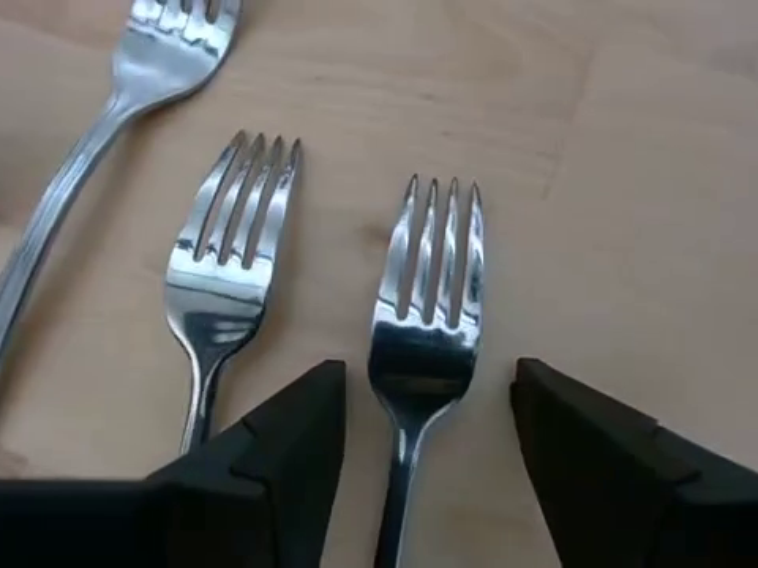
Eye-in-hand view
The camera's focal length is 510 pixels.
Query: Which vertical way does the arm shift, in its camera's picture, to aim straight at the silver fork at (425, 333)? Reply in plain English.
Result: In the picture, up.
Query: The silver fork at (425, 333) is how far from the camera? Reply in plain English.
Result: Approximately 0.098 m.
